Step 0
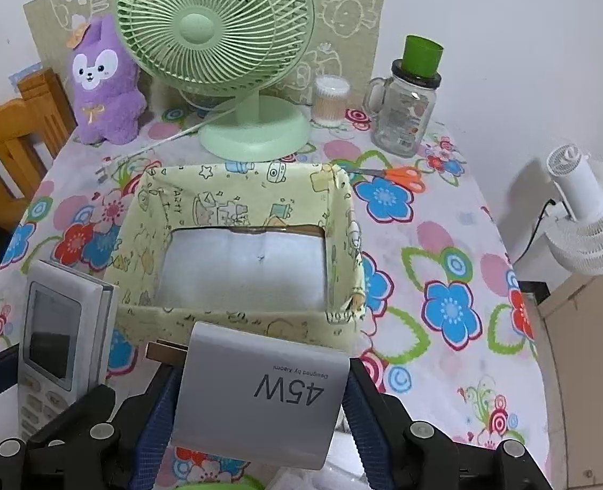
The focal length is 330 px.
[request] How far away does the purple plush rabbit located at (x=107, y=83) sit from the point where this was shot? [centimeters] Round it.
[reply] 40cm.
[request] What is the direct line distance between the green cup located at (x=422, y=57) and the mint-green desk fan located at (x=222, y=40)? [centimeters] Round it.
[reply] 26cm.
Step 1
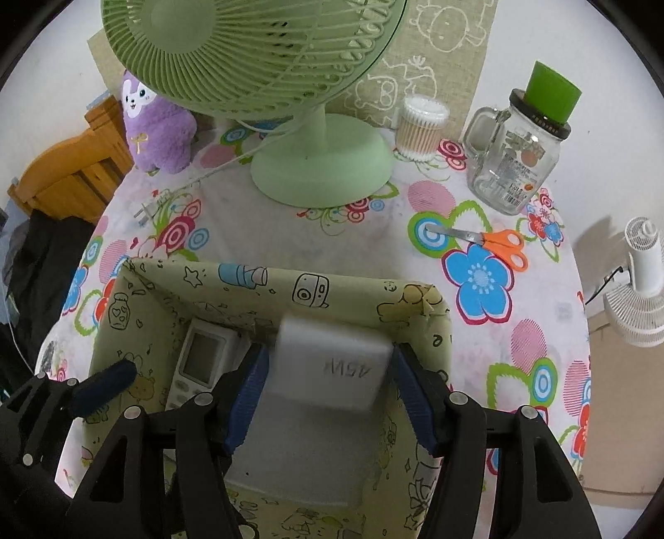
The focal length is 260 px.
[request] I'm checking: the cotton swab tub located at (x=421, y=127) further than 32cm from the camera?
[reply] No.
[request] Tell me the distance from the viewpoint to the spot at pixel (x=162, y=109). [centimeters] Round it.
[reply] 22cm.
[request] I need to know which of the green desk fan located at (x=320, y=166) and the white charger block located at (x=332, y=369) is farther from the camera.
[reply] The green desk fan.
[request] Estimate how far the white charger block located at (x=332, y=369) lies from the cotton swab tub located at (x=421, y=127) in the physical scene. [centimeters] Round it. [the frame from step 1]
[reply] 28cm.
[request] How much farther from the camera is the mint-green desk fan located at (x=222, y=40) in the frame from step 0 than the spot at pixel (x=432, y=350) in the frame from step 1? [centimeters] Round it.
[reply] 17cm.
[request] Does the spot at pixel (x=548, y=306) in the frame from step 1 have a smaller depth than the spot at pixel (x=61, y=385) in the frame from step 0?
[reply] No.
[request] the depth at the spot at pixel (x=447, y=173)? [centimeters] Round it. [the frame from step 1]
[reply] 28cm.
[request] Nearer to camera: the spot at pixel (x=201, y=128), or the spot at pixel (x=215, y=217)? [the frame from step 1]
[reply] The spot at pixel (x=215, y=217).
